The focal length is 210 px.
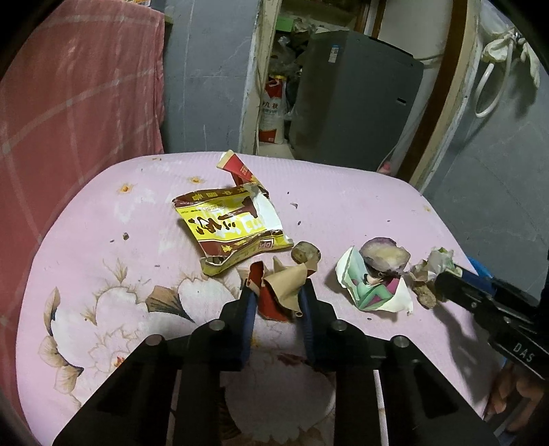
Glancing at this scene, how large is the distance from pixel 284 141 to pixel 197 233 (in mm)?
1500

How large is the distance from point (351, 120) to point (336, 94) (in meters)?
0.156

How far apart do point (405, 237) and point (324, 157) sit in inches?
37.28

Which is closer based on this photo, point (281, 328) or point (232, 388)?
point (232, 388)

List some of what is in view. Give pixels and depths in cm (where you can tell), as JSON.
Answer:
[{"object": "torn yellow-and-brown snack wrapper", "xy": [230, 226], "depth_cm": 13.3}, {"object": "folded red-and-tan paper scrap", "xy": [280, 292], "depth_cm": 10.3}, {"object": "red paper scrap", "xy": [237, 166], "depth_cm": 14.7}, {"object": "purplish peel", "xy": [386, 252], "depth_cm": 14.5}, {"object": "crumpled white-and-green printed paper", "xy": [372, 292], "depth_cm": 12.8}, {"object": "table", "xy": [86, 247]}]

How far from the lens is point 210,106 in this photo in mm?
462

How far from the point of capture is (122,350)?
74mm

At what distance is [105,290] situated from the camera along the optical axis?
9.3cm

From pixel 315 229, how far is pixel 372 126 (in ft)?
3.322

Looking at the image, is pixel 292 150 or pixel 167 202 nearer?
pixel 167 202

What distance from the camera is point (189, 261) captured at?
128 millimetres

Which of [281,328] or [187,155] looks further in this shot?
[187,155]

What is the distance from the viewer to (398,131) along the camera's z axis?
3.026ft

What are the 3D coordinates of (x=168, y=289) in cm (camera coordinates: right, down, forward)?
(-6.4, 3.5, 11.1)

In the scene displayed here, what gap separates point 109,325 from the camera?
80 mm

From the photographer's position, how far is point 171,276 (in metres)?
0.117

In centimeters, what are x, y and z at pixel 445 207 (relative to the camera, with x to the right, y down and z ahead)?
(74.0, -10.2, 69.3)

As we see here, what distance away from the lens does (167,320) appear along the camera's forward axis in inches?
3.76
